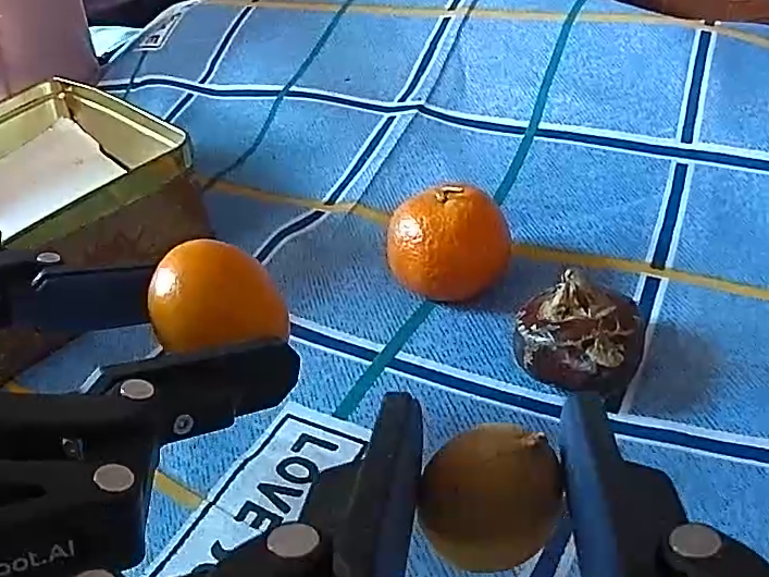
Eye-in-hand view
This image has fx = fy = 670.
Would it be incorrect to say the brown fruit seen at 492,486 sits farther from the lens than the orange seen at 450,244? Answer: yes
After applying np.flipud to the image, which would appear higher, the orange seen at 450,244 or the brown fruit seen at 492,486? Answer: the brown fruit
